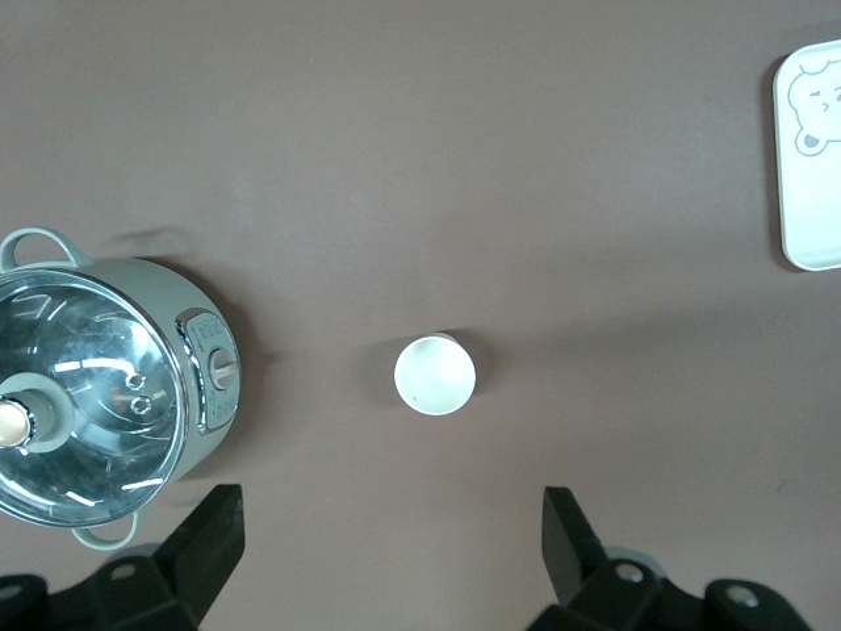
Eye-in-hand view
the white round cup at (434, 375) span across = 7.8 cm
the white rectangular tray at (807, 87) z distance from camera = 50.6 cm
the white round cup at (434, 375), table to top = 7.4 cm
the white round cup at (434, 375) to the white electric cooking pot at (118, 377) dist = 31.4 cm
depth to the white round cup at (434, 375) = 51.7 cm
